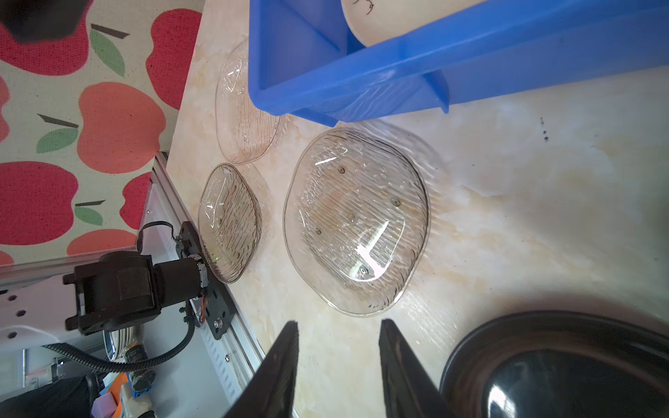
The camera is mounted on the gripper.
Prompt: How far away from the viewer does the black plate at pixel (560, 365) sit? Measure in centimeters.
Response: 13.4cm

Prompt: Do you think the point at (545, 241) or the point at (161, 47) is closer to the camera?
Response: the point at (545, 241)

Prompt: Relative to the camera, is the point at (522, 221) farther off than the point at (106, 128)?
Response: nope

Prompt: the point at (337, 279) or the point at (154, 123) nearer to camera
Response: the point at (337, 279)

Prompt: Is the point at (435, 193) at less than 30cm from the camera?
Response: yep

